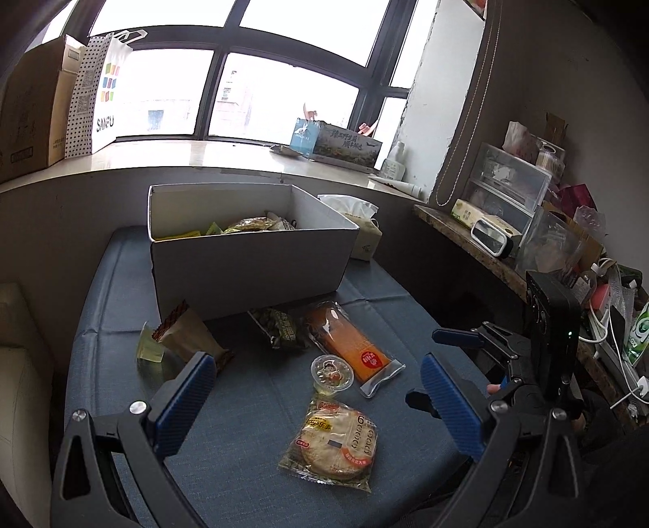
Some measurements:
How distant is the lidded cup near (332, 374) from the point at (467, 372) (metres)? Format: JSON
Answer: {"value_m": 0.257}
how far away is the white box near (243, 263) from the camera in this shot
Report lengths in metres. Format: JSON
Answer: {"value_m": 0.281}
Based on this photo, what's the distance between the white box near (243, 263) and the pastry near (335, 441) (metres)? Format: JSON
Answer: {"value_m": 0.214}
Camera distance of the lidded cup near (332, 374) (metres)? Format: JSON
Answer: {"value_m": 0.252}
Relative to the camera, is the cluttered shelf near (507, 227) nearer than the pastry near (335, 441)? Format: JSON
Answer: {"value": false}
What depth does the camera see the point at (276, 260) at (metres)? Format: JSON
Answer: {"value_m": 0.310}
